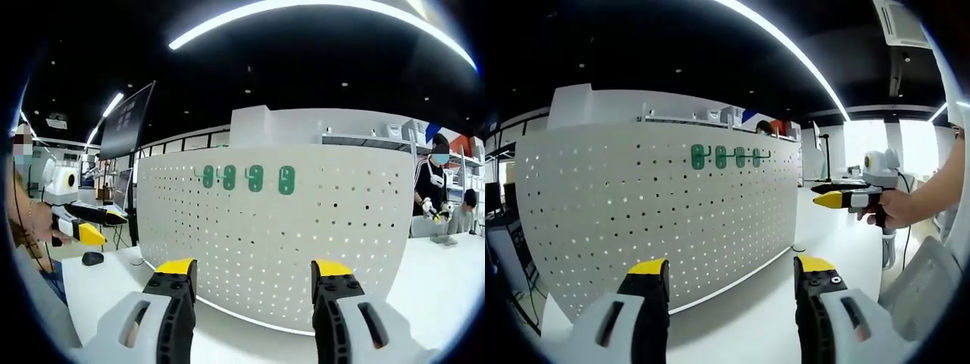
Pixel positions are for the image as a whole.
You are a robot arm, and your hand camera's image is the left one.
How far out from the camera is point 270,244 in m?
0.254

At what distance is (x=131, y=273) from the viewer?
351mm

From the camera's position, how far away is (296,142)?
8.649 feet

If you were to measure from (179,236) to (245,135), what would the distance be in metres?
2.737

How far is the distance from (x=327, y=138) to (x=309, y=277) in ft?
7.181

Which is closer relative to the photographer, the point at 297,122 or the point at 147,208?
the point at 147,208

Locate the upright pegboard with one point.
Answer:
[303,243]

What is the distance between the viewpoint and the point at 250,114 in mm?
2871

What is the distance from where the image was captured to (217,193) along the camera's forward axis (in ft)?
0.986

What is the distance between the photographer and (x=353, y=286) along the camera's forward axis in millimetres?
58

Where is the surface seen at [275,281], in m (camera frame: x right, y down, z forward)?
(0.043, 0.170, 0.248)

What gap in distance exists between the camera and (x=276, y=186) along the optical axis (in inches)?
9.90

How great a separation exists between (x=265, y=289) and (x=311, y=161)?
0.240 metres

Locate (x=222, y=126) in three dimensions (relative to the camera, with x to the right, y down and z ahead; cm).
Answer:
(-70.6, -147.7, 371.1)

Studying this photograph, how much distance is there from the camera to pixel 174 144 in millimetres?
4566

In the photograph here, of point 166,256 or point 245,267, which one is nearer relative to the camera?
point 245,267

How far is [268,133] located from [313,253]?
2.773m

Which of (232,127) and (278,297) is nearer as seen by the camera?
(278,297)
